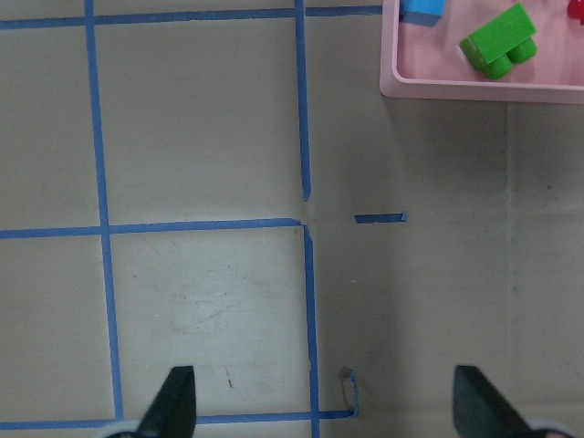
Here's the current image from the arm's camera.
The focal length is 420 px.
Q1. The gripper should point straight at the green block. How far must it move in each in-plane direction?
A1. 8 in to the right; 8 in up

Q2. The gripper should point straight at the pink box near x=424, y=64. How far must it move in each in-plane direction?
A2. 5 in to the right; 8 in up

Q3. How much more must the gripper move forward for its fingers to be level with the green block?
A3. 12 in

